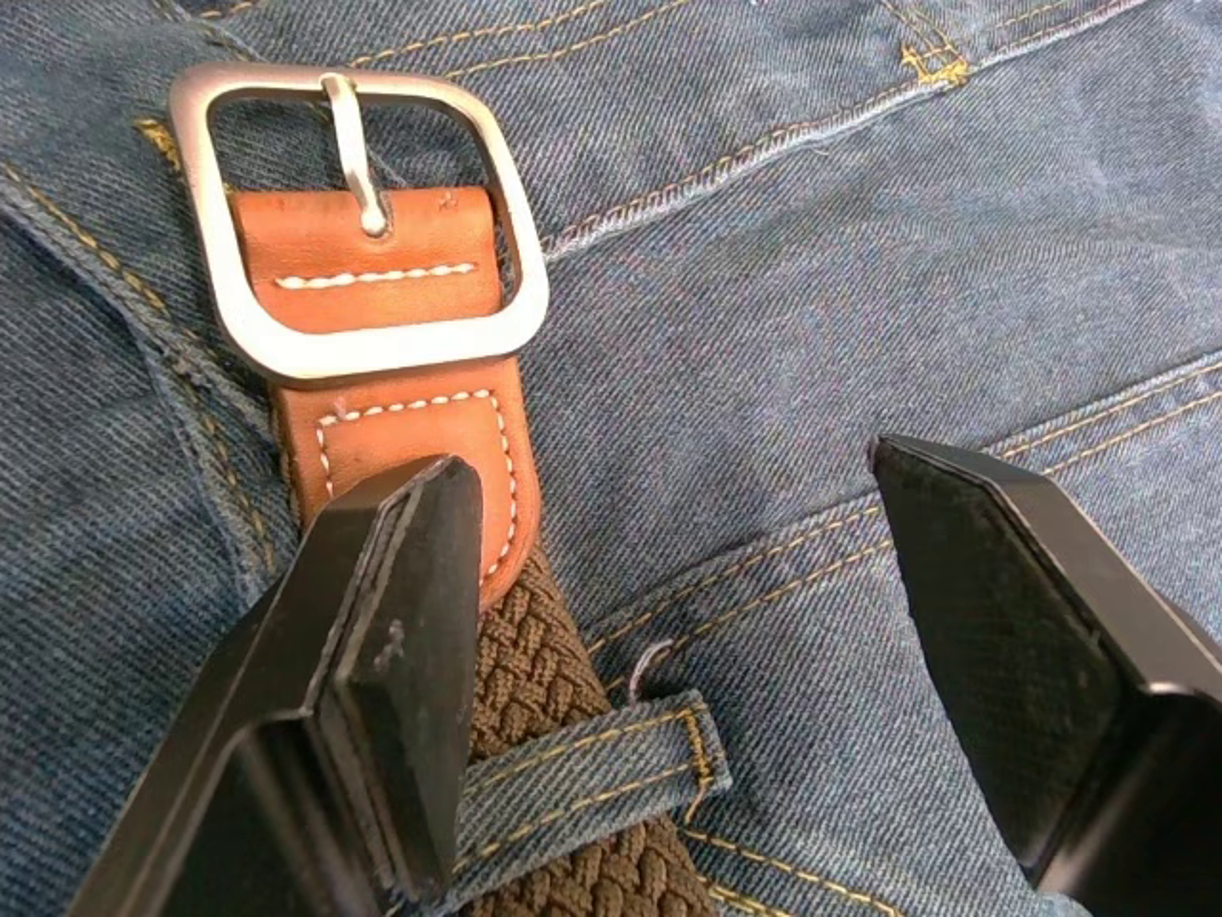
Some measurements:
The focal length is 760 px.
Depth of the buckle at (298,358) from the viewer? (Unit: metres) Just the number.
0.092

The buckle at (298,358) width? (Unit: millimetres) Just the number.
45

